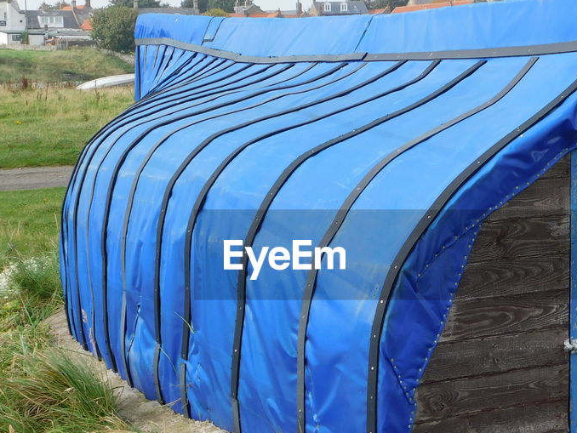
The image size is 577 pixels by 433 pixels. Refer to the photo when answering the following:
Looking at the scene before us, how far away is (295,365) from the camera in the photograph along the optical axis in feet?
16.7

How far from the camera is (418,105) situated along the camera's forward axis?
585 cm

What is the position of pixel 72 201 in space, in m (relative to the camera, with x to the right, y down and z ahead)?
(-1.78, -0.12, 8.93)

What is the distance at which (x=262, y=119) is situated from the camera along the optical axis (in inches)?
274

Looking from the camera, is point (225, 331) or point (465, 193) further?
point (225, 331)

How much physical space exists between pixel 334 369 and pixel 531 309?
0.95m

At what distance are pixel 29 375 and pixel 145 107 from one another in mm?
3582

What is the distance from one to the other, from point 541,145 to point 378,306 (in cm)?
105

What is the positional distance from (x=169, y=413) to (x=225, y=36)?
5.11 meters

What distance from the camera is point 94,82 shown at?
39240mm

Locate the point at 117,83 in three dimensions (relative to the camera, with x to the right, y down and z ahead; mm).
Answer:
(-6465, -5012, 40838)

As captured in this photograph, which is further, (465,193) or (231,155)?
(231,155)

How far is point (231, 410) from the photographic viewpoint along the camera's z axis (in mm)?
5799

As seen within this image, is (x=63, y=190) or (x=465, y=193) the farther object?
(x=63, y=190)

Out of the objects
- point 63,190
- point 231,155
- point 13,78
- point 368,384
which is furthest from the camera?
point 13,78

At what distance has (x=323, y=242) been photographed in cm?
497

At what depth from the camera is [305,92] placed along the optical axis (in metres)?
7.38

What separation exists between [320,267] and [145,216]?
2.27m

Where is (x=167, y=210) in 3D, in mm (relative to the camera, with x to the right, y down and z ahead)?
(-752, -36, 6666)

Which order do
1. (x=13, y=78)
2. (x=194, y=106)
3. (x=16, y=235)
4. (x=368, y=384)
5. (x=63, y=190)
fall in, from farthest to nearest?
(x=13, y=78) → (x=63, y=190) → (x=16, y=235) → (x=194, y=106) → (x=368, y=384)

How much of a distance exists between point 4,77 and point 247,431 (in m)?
48.1

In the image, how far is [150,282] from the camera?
22.3ft

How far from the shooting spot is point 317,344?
4859 mm
